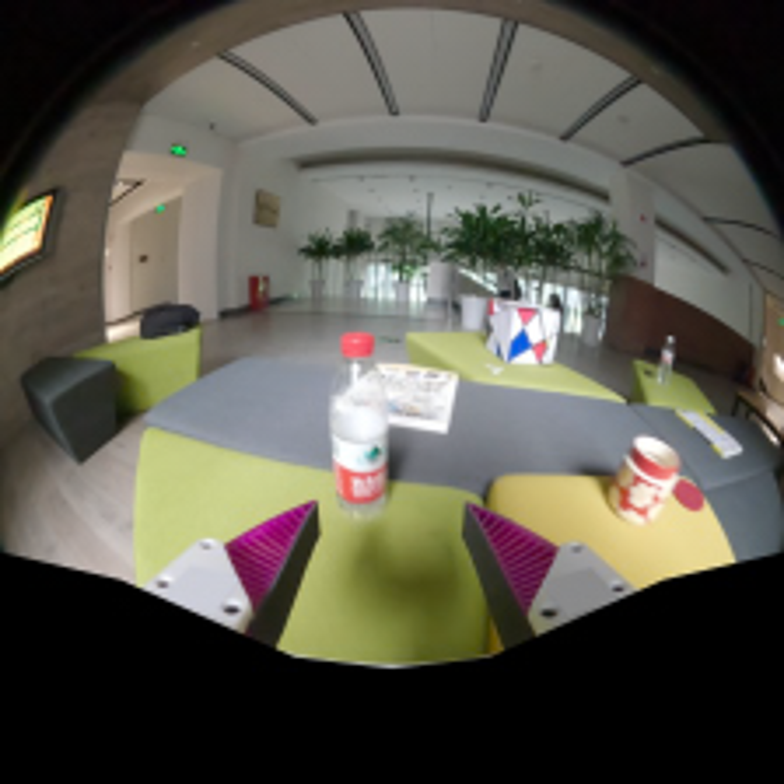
Q1. How wide should I open the fingers to get around the bottle seen at [358, 407]? (Unit: metres) Just the number.
A1. 0.06

Q2. Find the distance between the bottle seen at [358, 407] and the camera. (Unit: metres) Just the number.
A2. 0.31

